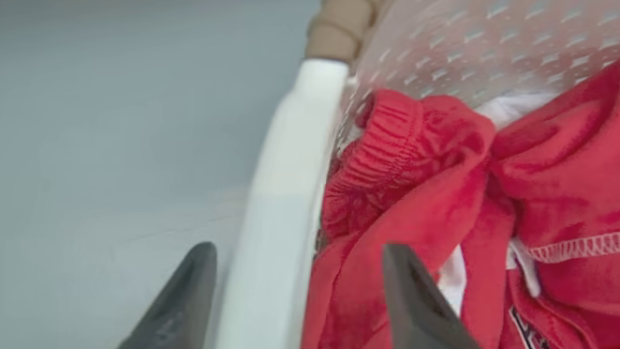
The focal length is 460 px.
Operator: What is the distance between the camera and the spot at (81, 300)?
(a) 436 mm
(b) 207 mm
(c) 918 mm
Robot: b
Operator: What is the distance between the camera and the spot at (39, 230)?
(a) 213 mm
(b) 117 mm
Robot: a
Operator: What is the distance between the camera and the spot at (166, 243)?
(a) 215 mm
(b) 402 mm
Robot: a
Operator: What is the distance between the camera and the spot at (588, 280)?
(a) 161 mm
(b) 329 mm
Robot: a
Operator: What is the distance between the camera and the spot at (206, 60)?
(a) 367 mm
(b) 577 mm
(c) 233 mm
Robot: c
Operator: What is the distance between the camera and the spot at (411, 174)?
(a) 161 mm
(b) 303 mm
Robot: a
